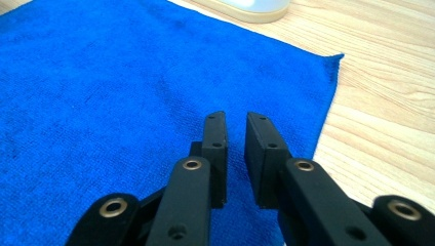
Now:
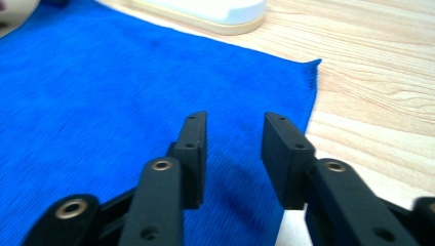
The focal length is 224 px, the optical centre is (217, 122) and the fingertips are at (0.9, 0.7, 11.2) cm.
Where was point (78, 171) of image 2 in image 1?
[107, 140]
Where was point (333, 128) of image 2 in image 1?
[351, 121]
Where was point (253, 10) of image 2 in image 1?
[277, 1]
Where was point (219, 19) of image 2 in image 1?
[243, 6]
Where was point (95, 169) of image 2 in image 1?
[123, 140]
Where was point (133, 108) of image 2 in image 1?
[160, 84]
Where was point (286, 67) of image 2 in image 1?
[308, 59]
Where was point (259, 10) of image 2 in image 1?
[283, 1]
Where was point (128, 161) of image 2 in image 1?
[154, 135]
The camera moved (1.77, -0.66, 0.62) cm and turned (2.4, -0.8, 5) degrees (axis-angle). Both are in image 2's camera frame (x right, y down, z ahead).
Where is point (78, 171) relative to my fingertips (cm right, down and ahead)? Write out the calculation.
In image 1: (107, 140)
Lens distortion: small
Corrected for the turn = (107, 140) rotated by (-2.4, 0.8, -5) degrees = (113, 159)
Shift in x = 113 − 78 = 35 px
Pixels from centre = 113 − 217 = -104 px
Depth = (focal length × move right − pixels from centre × move ahead) / shift = (224 × 1.77 − (-104) × 0.62) / 35 = (396.48 − (-64.48)) / 35 = 460.96 / 35 = 13.2 cm
Right of the camera = (x − centre x) × depth / focal length = (78 − 217) × 13.2 / 224 = -8.2 cm
Down from the camera = (y − centre y) × depth / focal length = (171 − 122) × 13.2 / 224 = 2.9 cm
From the fingertips = (right, down, depth) − fingertips = (-8.2, 2.9, 13.2) − (0.9, 0.7, 11.2) = (-9.1, 2.2, 2.0) cm
Between the fingers? no
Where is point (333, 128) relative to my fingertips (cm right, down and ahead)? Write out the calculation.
In image 1: (351, 121)
Lens distortion: small
Corrected for the turn = (351, 121) rotated by (-2.4, 0.8, -5) degrees = (355, 118)
Shift in x = 355 − 333 = 22 px
Pixels from centre = 355 − 217 = 138 px
Depth = (focal length × move right − pixels from centre × move ahead) / shift = (224 × 1.77 − 138 × 0.62) / 22 = (396.48 − 85.56) / 22 = 310.92 / 22 = 14.1 cm
Right of the camera = (x − centre x) × depth / focal length = (333 − 217) × 14.1 / 224 = 7.3 cm
Down from the camera = (y − centre y) × depth / focal length = (128 − 122) × 14.1 / 224 = 0.4 cm
From the fingertips = (right, down, depth) − fingertips = (7.3, 0.4, 14.1) − (0.9, 0.7, 11.2) = (6.4, -0.3, 2.9) cm
Between the fingers? no
